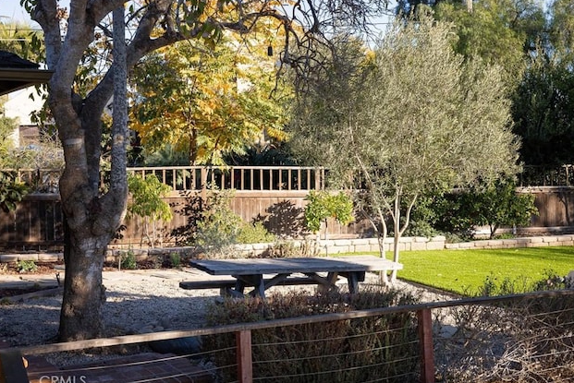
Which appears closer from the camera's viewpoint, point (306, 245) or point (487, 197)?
point (306, 245)

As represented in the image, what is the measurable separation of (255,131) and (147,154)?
4.49 metres

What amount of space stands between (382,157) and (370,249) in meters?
6.25

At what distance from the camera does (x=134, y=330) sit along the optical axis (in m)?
8.63

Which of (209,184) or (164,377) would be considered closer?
(164,377)

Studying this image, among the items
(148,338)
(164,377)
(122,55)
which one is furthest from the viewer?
(122,55)

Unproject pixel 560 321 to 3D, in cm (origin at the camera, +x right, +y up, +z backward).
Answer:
(256, -122, -678)

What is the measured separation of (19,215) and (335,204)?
735 centimetres

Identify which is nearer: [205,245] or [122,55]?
[122,55]

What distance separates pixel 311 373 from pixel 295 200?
519 inches

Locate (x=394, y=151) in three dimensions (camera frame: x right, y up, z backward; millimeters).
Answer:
(1810, 671, -12253)

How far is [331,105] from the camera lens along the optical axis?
1196cm

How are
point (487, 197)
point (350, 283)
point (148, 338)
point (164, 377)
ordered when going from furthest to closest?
1. point (487, 197)
2. point (350, 283)
3. point (164, 377)
4. point (148, 338)

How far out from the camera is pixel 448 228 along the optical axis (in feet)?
65.3

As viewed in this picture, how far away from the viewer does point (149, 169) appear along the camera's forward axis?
679 inches

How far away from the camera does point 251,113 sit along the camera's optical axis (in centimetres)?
1826

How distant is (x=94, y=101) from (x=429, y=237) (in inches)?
490

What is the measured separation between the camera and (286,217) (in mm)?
18593

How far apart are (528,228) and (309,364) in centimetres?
1716

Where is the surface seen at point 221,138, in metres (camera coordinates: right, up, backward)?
(-1.65, 1.33, -18.30)

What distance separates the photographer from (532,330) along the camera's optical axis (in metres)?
6.44

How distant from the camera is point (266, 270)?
937 centimetres

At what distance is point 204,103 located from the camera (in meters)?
17.2
